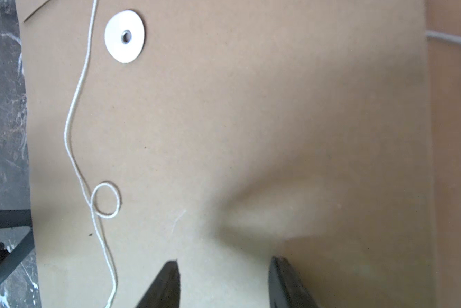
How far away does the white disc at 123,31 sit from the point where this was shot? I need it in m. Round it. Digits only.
0.13
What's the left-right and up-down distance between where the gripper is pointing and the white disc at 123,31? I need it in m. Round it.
0.06 to the left; 0.08 up
